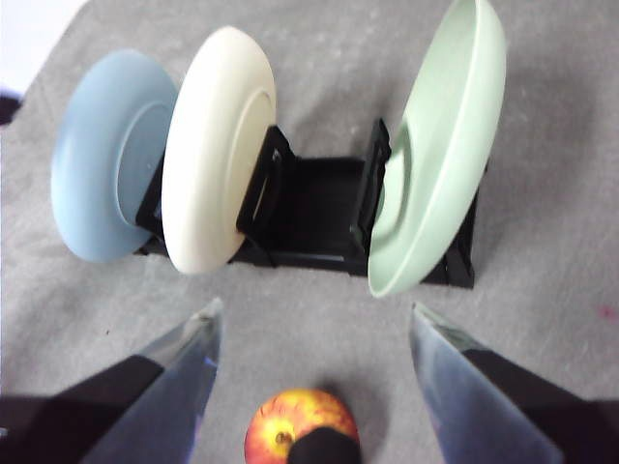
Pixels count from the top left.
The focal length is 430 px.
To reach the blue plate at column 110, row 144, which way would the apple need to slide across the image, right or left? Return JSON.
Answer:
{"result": "left"}
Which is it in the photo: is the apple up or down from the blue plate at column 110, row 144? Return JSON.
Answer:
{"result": "down"}
